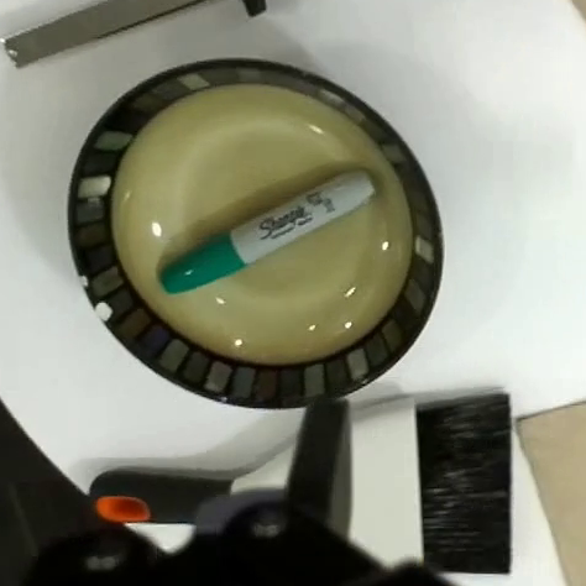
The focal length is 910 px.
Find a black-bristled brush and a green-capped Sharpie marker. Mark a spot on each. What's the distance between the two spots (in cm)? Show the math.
Black-bristled brush: pixel (466, 425), depth ≈ 60.3 cm
Green-capped Sharpie marker: pixel (307, 213), depth ≈ 50.9 cm
Gap across the image ≈ 16.0 cm
Depth gap = 60.3 - 50.9 = 9.4 cm
Distance = sqrt(gap across the image^2 + depth gap^2) = sqrt(16.0^2 + 9.4^2) = 18.6 cm
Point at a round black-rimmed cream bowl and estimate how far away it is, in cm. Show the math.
Pixel: (235, 132)
Edges: (71, 183), (438, 283)
Size in the image = sqrt((438 - 71)^2 + (283 - 183)^2) = 380 px
True size ≈ 20.1 cm
Distance = focal length * true size / size in the image = 910 * 20.1 / 380 = 48.1 cm
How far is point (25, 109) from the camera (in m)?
0.506
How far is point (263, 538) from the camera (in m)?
0.111
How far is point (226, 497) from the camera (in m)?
0.626
